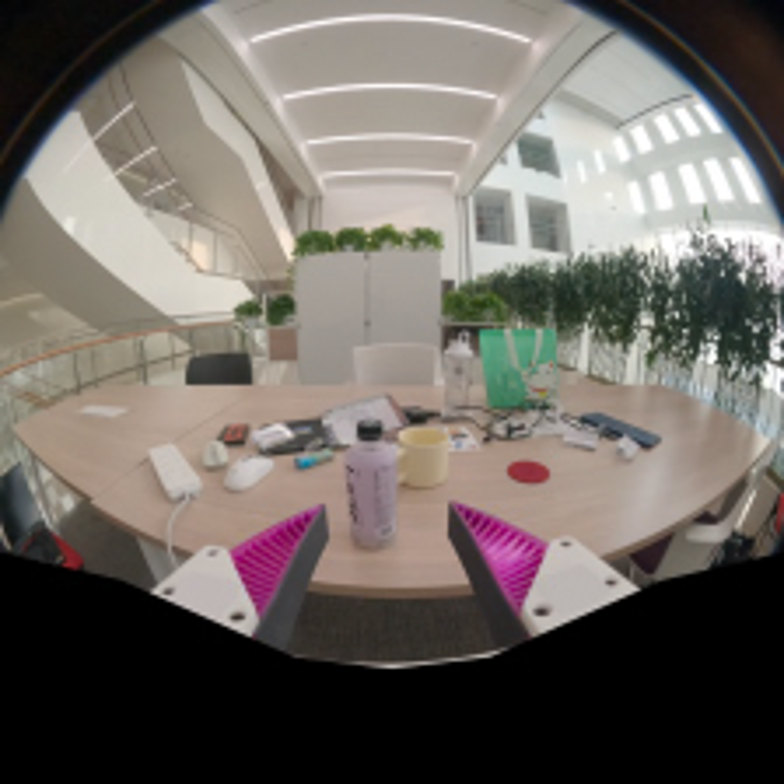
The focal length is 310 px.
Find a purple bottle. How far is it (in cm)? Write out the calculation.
Position in the image: (372, 484)
Endpoints: (348, 484), (397, 484)
Apparent size = 397 − 348 = 49 px
Real size ≈ 5.8 cm
Depth = focal length × real size ÷ apparent size = 310 × 5.8 ÷ 49 = 36.7 cm
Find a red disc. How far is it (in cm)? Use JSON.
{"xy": [530, 467], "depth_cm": 57.0}
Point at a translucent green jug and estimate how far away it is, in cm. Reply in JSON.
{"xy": [516, 365], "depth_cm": 91.9}
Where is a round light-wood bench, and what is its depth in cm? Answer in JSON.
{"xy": [141, 428], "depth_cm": 73.9}
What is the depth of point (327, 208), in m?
7.03
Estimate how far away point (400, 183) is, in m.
6.72
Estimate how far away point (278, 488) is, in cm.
50.7
